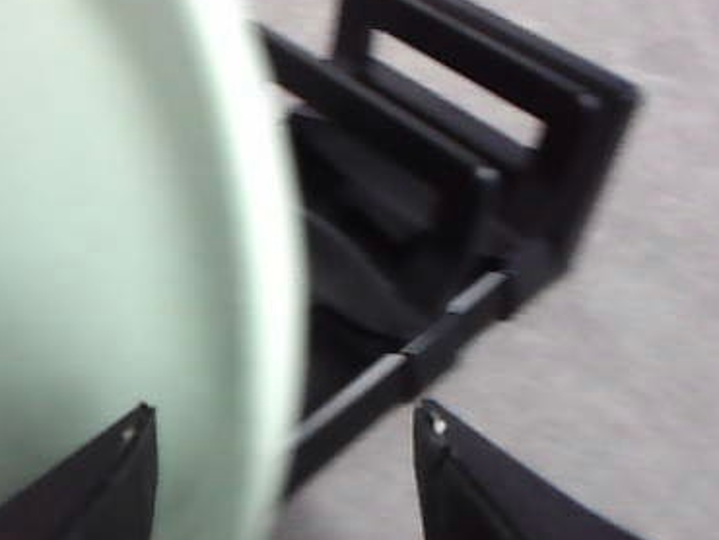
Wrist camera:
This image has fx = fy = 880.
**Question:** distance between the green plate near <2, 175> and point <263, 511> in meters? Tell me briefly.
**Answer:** Approximately 0.093 metres.

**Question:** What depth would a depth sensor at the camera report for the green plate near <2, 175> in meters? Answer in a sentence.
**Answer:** Its depth is about 0.177 metres.

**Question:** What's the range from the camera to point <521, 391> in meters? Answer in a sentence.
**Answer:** Its depth is about 0.288 metres.

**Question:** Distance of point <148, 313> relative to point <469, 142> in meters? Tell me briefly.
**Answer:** Just about 0.174 metres.

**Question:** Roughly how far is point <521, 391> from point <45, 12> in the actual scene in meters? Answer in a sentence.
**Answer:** That's roughly 0.189 metres.

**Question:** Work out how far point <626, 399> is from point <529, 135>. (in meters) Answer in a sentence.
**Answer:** My estimate is 0.105 metres.

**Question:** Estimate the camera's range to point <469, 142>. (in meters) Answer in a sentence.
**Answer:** The depth is 0.307 metres.

